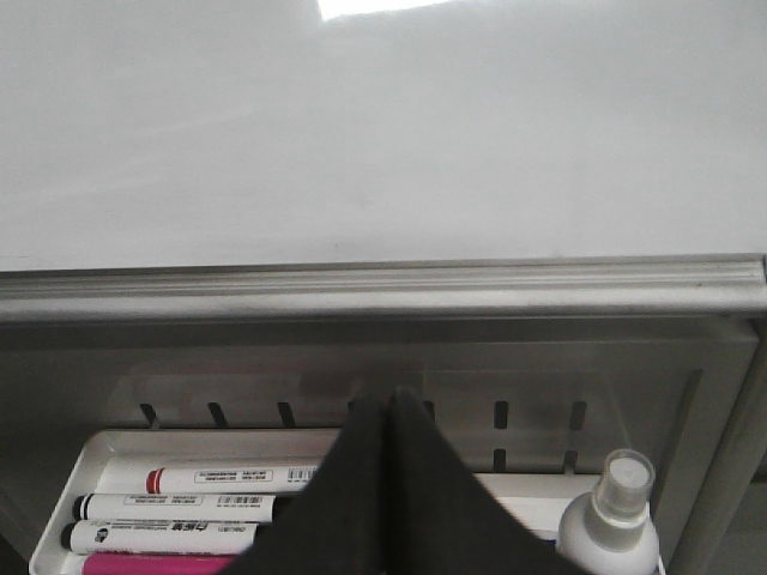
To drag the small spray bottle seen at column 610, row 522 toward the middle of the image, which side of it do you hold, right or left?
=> Left
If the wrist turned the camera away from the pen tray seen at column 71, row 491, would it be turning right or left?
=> Right
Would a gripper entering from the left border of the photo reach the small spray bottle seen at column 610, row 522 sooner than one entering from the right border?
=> No
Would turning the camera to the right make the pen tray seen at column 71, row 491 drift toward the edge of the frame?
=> Yes
